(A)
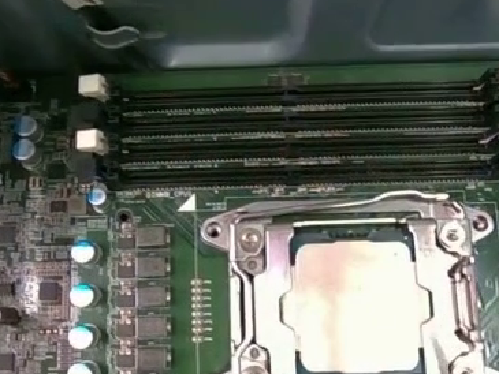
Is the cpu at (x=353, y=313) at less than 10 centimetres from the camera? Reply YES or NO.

NO

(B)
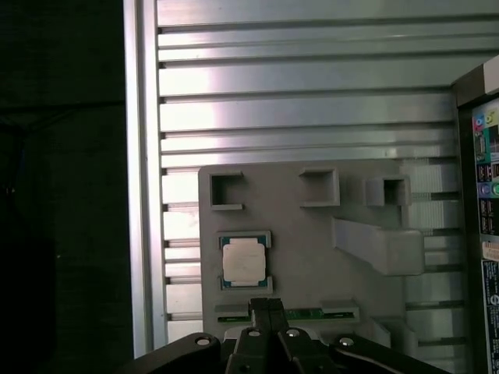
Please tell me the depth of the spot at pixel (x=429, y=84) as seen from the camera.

34.2 centimetres

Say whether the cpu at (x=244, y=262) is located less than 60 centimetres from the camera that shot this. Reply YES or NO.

YES

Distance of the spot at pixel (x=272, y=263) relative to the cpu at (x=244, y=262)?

3.4 centimetres

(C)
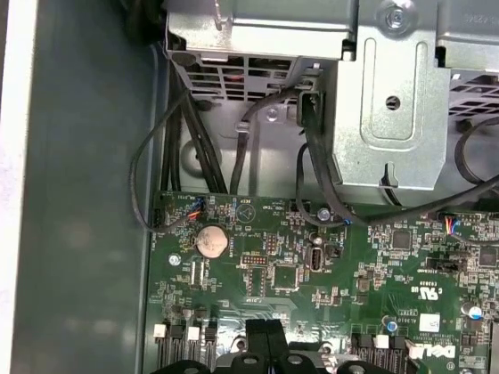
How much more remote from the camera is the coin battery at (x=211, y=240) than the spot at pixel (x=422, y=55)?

7.4 centimetres

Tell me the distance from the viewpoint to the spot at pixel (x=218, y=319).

22.9 centimetres

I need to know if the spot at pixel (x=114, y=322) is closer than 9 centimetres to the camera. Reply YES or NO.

NO

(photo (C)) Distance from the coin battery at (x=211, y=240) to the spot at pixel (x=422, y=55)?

15.1 centimetres

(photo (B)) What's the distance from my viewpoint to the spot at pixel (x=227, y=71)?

34.4 centimetres

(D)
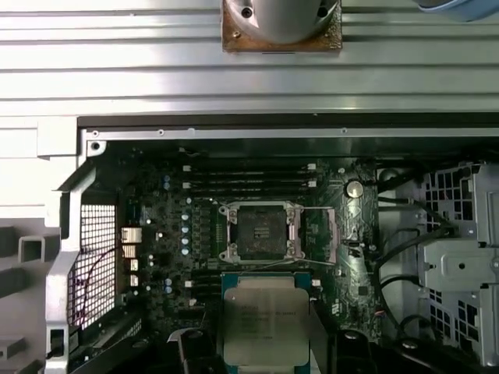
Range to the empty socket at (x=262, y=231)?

37.4 centimetres

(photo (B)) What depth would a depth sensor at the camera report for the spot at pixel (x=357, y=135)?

34.2 centimetres

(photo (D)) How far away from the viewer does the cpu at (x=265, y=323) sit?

15.1 centimetres

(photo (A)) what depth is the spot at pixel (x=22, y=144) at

19.0 centimetres

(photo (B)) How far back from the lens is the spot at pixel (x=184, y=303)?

33.7 centimetres

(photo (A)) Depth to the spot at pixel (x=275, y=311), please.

17.9 centimetres

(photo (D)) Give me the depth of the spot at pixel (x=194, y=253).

37.4 centimetres

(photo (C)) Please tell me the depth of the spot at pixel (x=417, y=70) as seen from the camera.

14.9 centimetres

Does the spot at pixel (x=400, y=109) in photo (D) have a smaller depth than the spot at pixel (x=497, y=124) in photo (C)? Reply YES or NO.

NO

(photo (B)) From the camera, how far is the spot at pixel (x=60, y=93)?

119.1 centimetres

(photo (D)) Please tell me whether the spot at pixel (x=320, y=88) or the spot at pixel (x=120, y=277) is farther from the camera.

The spot at pixel (x=320, y=88)

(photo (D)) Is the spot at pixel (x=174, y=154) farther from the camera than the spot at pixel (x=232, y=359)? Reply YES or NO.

YES

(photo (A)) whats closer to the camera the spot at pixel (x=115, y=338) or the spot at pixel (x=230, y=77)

The spot at pixel (x=115, y=338)

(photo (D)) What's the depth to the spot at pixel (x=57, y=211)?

24.4 centimetres

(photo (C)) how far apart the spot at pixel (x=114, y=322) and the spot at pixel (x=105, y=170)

8.4 centimetres

